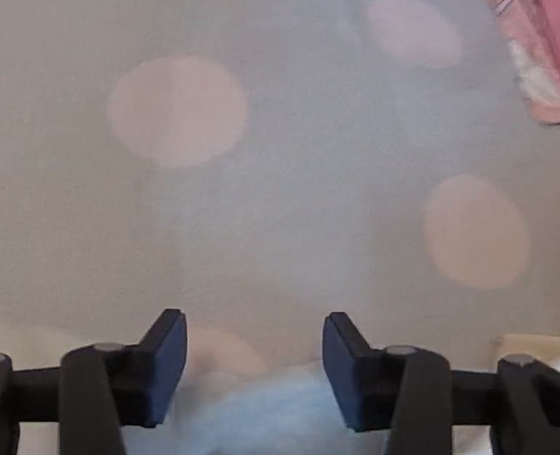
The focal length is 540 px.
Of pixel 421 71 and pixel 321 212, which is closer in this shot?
pixel 321 212

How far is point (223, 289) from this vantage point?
247 millimetres

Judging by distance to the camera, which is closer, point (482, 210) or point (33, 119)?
point (33, 119)

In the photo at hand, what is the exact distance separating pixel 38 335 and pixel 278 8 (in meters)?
0.246

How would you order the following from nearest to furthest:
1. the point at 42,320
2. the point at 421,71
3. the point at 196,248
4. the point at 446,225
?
the point at 42,320 < the point at 196,248 < the point at 446,225 < the point at 421,71

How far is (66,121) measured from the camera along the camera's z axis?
0.853ft

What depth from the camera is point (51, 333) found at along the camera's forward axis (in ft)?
0.713

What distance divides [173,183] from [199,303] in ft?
0.201

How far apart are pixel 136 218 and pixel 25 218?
0.174 feet

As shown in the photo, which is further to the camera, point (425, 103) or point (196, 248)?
point (425, 103)

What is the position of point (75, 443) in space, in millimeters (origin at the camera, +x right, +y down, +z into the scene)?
(-27, 29, 66)

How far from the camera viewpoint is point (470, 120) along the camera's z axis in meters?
0.337

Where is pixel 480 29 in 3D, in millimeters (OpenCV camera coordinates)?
(158, -152, 384)

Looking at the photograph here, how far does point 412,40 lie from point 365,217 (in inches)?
5.90

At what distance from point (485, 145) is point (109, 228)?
0.236 metres

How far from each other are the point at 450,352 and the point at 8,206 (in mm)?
230

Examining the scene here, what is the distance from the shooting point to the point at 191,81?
0.950 ft

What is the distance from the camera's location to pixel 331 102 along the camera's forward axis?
0.310 meters

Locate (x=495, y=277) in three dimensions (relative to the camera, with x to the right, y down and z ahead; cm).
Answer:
(12.3, 2.9, 29.2)

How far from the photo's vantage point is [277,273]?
10.15 inches

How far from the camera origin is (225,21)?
315 mm

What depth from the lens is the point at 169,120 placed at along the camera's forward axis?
27.6 cm

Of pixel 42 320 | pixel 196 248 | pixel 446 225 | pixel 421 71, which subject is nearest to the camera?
pixel 42 320
